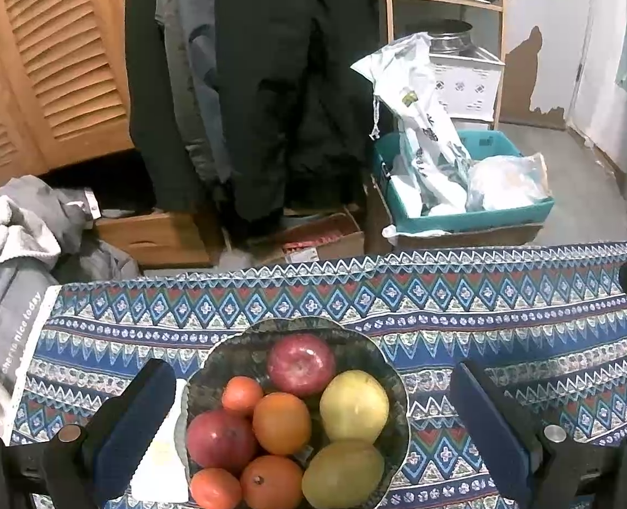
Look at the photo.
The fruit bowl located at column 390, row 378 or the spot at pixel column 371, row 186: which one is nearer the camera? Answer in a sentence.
The closer one is the fruit bowl located at column 390, row 378.
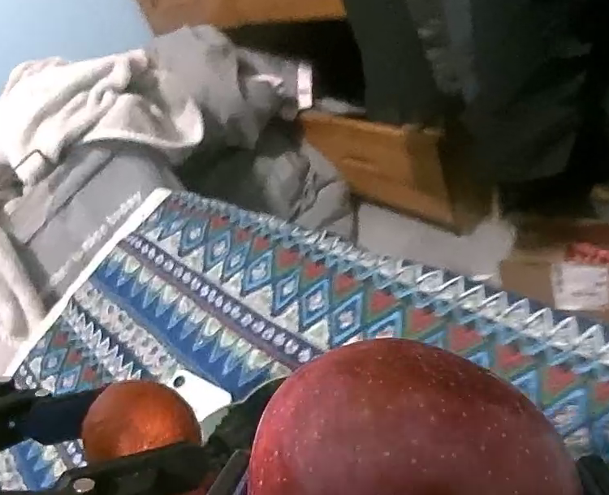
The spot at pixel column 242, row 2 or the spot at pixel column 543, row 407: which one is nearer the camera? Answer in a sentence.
The closer one is the spot at pixel column 543, row 407.
